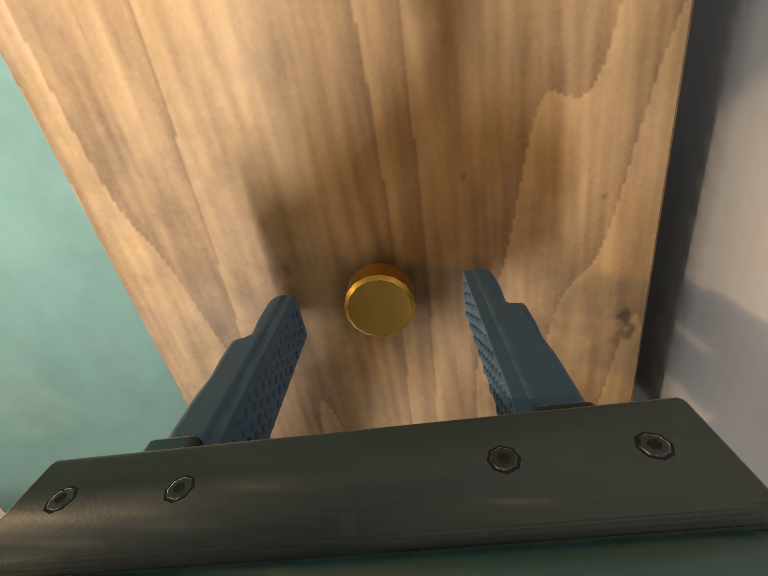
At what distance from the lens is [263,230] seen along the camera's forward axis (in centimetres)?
15.8

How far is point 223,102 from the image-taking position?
0.137 meters

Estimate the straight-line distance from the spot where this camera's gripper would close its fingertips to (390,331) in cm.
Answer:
1.2

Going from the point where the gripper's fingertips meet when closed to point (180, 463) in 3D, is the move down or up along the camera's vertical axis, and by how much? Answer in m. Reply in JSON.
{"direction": "down", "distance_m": 0.024}

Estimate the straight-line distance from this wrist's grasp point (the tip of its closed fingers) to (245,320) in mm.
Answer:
69

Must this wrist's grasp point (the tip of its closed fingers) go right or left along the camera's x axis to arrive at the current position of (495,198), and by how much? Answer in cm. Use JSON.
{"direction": "right", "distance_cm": 4.5}

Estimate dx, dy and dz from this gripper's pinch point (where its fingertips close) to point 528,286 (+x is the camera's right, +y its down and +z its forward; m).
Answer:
(0.064, -0.007, 0.014)

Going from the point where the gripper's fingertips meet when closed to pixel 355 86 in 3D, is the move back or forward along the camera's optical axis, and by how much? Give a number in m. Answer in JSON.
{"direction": "back", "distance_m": 0.019}

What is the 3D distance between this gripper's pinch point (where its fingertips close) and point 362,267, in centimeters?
2.1

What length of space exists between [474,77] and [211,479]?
138mm

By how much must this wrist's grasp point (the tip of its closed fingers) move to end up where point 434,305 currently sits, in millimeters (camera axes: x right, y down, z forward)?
(24, 1, 20)

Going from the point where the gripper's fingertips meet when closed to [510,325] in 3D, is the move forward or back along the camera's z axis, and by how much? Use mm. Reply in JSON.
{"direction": "back", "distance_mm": 47}

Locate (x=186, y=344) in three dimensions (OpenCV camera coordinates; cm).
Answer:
(-9.6, 2.7, 18.5)

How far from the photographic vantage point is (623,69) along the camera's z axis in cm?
12.9

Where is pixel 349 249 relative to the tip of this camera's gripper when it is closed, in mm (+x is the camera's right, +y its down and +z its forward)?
(-13, -23, 8)

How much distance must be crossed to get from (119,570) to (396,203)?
130 mm

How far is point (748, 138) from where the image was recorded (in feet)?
0.432

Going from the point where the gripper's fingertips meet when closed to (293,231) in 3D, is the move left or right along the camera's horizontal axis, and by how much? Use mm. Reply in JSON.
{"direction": "left", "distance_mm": 36}

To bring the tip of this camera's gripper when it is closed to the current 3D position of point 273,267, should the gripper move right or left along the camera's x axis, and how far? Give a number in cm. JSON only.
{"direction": "left", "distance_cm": 4.7}
